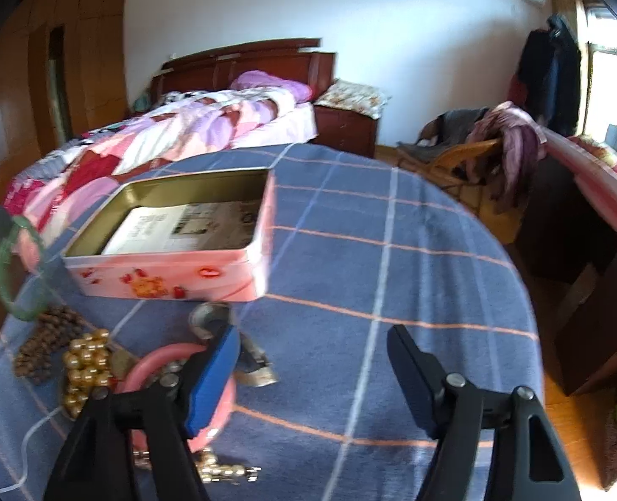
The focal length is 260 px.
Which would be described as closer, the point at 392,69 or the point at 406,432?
the point at 406,432

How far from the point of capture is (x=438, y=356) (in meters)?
0.143

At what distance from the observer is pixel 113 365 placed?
121mm

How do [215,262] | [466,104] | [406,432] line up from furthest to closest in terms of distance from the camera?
[466,104] > [215,262] > [406,432]

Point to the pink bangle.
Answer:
(149,364)

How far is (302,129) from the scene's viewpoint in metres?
1.671

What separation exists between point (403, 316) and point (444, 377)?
0.108 metres

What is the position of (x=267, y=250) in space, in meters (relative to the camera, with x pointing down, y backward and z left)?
(0.000, -0.206, 0.033)

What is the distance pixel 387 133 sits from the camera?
2114 millimetres

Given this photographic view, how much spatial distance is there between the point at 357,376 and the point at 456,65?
8.162ft

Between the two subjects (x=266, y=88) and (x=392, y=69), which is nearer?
(x=266, y=88)

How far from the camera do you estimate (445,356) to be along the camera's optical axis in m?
0.142

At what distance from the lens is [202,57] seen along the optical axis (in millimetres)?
1888

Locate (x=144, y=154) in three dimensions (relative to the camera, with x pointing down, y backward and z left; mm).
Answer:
(-323, -688, 538)

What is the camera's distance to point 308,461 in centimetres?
9.9

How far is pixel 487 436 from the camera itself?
95mm

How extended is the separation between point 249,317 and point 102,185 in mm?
591

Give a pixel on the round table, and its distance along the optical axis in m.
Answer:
(381, 269), 0.212 m

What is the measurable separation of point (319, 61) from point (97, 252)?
2.169m

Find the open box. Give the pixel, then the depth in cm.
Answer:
(170, 269), 16.5 cm
